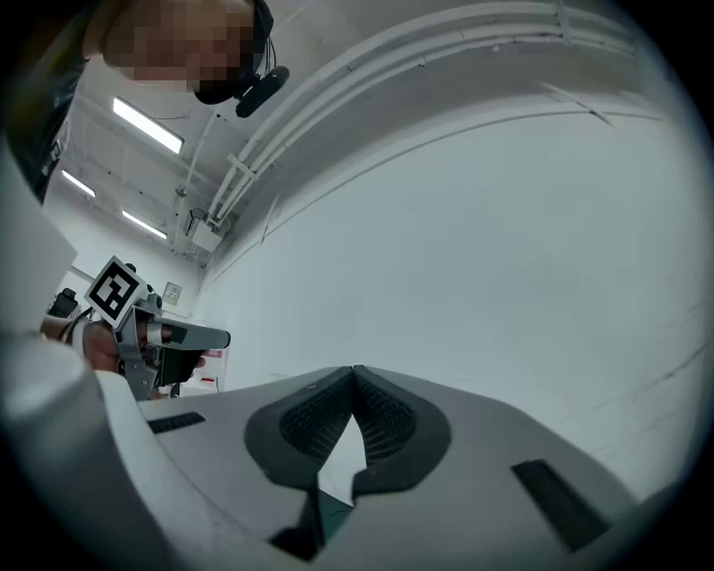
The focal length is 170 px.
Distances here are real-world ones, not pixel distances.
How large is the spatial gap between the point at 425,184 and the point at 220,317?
219.5 cm

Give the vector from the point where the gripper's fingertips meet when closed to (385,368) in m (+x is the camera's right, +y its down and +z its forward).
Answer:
(0.090, 0.179, 0.315)

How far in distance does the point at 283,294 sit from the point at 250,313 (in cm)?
43.1

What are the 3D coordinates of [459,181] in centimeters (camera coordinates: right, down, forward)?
(39.5, -38.4, 52.3)

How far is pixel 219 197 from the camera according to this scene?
1.971 meters

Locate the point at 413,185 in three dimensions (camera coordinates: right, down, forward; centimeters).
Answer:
(25.4, -42.0, 65.2)

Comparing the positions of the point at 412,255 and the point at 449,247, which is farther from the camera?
the point at 412,255

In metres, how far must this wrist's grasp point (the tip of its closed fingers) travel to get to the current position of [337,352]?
0.467

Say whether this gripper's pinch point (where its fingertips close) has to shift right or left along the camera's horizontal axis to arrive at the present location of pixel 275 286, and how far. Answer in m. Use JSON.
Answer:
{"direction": "left", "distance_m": 0.492}

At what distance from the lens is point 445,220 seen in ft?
1.635

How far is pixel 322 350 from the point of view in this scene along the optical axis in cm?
57.2

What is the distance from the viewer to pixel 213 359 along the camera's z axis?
1048 mm

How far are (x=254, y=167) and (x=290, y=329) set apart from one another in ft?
6.185

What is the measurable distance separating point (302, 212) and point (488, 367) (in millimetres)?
1386

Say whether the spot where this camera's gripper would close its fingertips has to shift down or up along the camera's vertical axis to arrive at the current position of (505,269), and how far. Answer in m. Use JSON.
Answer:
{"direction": "up", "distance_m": 0.086}

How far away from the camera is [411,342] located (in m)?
0.415

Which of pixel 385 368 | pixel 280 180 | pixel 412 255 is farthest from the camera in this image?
pixel 280 180

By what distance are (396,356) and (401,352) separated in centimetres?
1.5

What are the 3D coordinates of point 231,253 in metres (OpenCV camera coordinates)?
(-2.071, -0.483, 2.454)

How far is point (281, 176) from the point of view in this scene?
2.386 metres

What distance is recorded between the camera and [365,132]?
52.97 inches

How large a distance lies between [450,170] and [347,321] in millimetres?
731

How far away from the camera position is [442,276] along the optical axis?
43.8cm

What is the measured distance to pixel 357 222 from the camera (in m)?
0.762

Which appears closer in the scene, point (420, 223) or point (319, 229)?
point (420, 223)

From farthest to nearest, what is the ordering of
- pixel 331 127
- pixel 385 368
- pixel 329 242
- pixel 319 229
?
pixel 331 127 > pixel 319 229 > pixel 329 242 > pixel 385 368

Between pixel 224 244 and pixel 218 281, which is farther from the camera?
pixel 224 244
